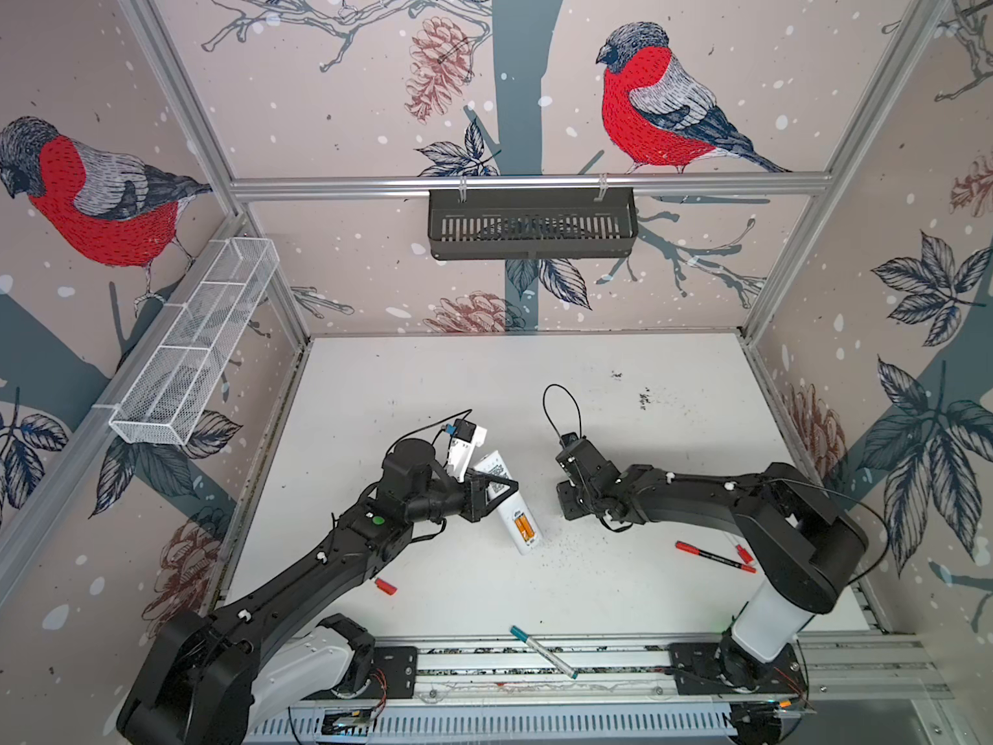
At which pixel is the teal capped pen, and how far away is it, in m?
(523, 636), 0.778 m
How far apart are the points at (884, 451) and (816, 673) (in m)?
0.388
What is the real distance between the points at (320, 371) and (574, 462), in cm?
73.6
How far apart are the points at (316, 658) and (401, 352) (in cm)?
76.9
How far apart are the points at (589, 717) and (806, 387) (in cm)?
80.6
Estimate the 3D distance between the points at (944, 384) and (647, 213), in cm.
60.8
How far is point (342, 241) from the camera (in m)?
1.095
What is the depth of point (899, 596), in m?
0.808
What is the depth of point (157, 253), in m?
0.804
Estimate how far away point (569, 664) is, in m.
0.758
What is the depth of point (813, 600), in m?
0.466
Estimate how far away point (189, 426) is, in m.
0.696
